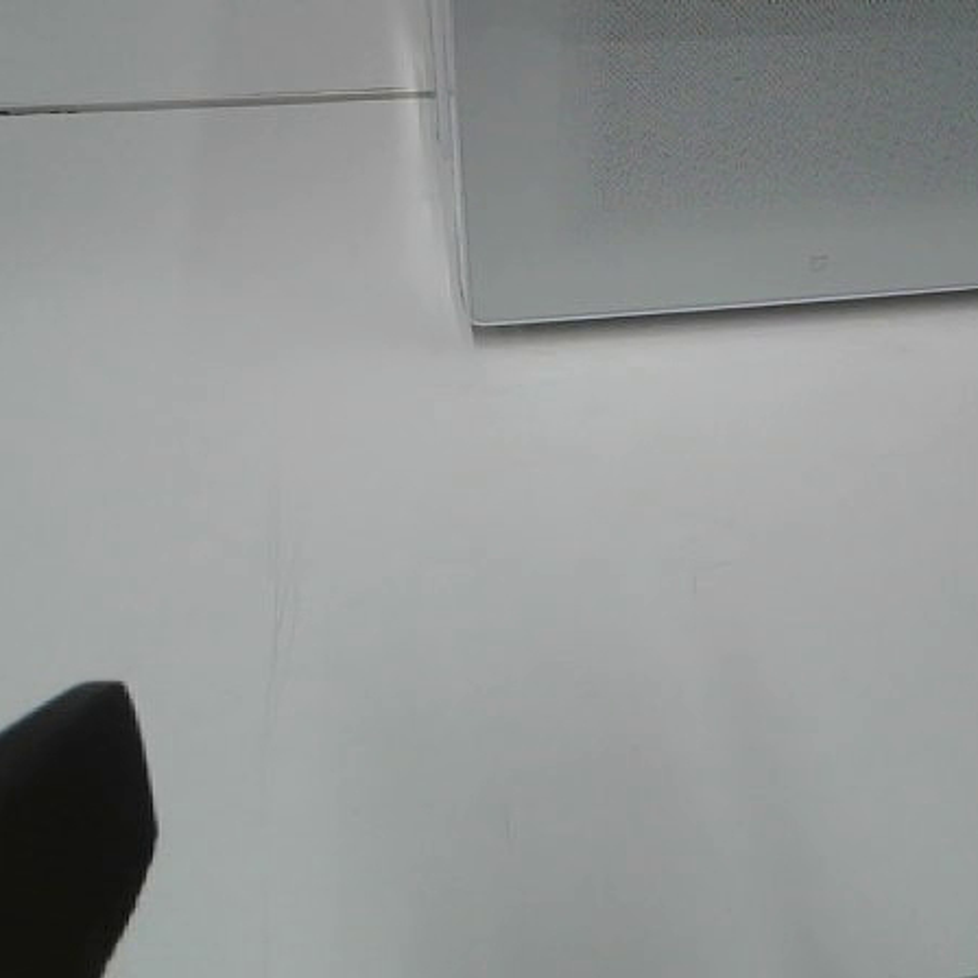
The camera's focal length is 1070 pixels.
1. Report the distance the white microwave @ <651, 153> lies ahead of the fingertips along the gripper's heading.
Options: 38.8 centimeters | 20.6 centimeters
38.8 centimeters
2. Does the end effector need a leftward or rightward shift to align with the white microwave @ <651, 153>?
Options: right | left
right
